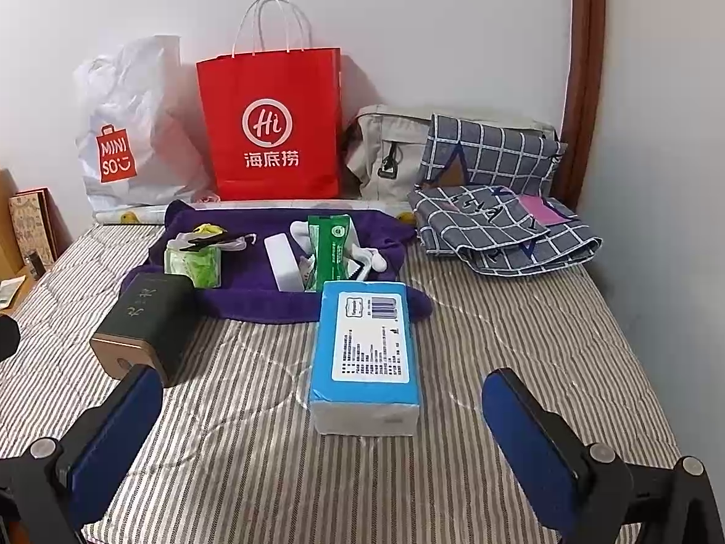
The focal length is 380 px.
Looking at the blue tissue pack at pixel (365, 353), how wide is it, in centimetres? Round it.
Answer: Maybe 9 cm.
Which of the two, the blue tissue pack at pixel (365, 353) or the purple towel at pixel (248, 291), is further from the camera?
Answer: The farther one is the purple towel.
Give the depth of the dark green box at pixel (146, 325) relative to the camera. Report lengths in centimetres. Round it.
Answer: Somewhere near 35 cm.
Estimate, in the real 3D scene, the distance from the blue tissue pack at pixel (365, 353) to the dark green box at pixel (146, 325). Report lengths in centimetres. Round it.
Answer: Around 22 cm.
